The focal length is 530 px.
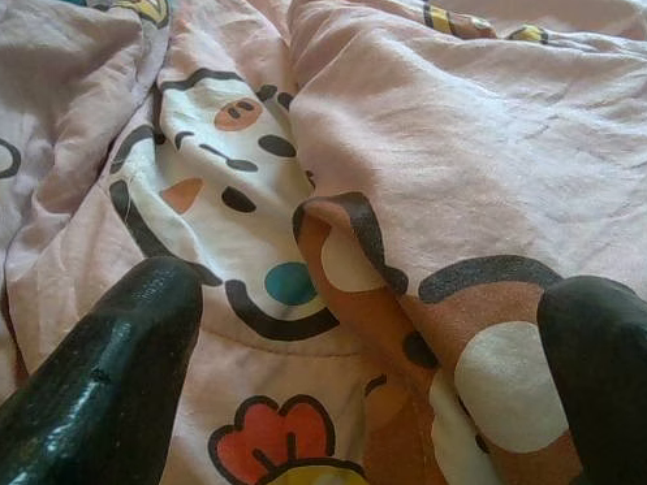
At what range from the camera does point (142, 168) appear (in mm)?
291

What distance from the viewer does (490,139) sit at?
0.220 metres

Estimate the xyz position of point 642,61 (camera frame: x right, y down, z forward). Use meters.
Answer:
(0.170, -0.097, 0.278)

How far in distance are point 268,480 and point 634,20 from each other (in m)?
0.344

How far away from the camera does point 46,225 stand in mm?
267

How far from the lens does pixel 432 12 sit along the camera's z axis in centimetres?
31.1

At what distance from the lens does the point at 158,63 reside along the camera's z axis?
35.0 centimetres

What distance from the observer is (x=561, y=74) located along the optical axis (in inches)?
10.56

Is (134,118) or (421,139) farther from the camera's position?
(134,118)

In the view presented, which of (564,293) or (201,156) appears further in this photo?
(201,156)

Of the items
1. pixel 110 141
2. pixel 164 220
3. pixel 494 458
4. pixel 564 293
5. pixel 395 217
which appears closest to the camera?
pixel 564 293

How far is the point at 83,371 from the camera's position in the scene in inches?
2.48

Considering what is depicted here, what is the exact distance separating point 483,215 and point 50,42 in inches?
10.53

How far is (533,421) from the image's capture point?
16.2 centimetres

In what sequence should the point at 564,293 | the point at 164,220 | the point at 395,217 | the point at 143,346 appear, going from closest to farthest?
the point at 143,346 < the point at 564,293 < the point at 395,217 < the point at 164,220

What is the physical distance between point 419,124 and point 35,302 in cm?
19.5

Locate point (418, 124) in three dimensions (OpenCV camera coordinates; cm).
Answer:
(4.0, -5.0, 22.4)

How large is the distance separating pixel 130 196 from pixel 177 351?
0.210 meters

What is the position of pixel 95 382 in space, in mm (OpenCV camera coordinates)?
(-28, 17, 62)

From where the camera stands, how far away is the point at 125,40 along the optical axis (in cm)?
33.8

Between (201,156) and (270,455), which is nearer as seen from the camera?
(270,455)

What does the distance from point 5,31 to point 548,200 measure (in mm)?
301

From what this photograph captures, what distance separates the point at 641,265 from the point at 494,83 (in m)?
0.116
